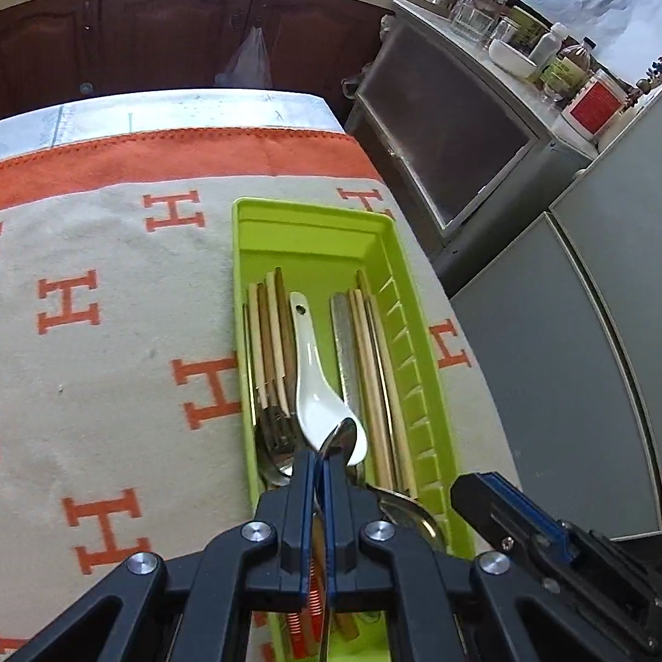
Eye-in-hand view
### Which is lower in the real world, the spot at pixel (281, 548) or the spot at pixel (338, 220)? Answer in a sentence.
The spot at pixel (338, 220) is lower.

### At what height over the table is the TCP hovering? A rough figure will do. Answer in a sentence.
I'd estimate 9 centimeters.

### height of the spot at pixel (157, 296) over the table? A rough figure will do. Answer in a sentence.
It's 0 centimeters up.

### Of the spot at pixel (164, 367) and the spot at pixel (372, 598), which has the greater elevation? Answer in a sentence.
It's the spot at pixel (372, 598).

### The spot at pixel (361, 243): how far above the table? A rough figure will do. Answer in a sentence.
It's 2 centimeters up.

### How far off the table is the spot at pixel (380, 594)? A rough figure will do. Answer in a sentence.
It's 14 centimeters up.

